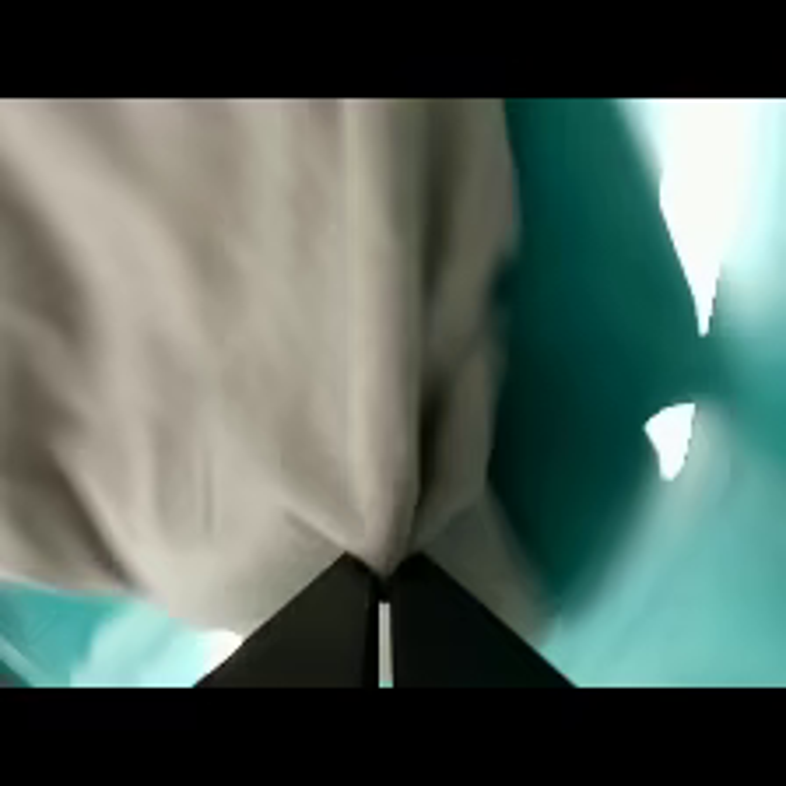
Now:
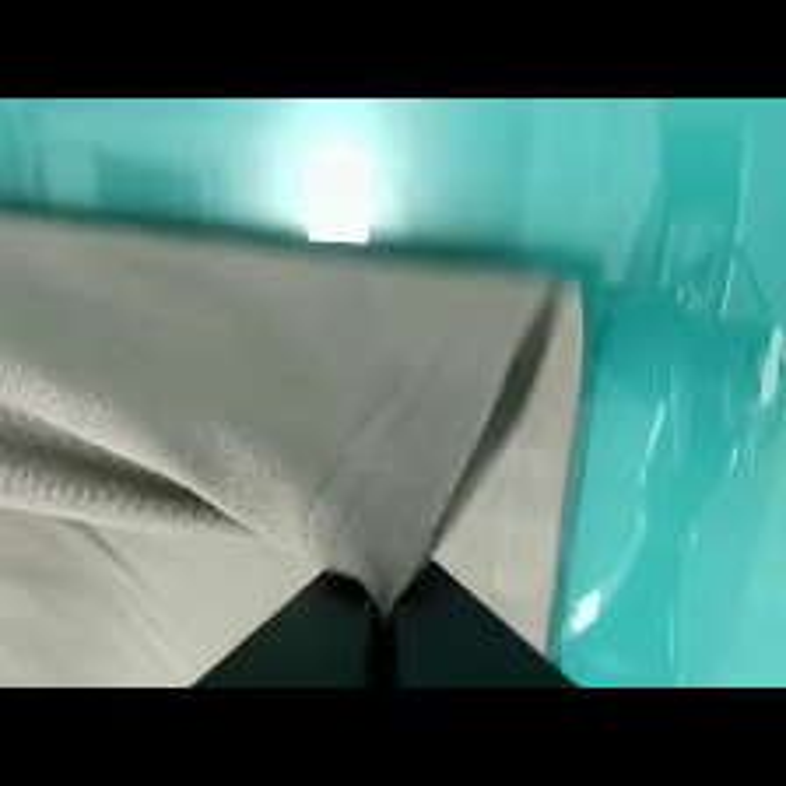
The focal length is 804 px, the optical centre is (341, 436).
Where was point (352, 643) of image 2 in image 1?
on the gripper
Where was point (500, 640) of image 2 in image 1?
on the gripper
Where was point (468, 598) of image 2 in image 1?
on the gripper
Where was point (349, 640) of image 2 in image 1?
on the gripper
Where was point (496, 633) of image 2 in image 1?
on the gripper
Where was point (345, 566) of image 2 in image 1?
on the gripper
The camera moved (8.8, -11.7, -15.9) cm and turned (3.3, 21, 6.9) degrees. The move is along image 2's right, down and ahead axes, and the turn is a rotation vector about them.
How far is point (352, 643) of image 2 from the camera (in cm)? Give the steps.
In image 1: it moves with the camera, so can't triangulate
Depth by eye ≈ 11.9 cm
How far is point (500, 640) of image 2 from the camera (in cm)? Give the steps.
In image 1: it moves with the camera, so can't triangulate
Depth by eye ≈ 11.5 cm
